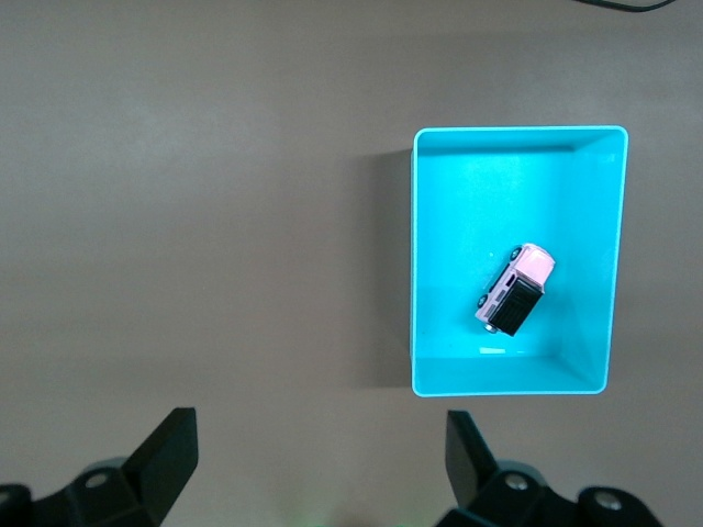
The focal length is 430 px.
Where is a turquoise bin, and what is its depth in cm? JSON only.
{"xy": [494, 189], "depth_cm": 55.3}
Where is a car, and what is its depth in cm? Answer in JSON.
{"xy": [511, 299], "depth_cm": 51.4}
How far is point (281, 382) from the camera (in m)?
0.598
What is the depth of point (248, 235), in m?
0.566
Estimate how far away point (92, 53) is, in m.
0.531
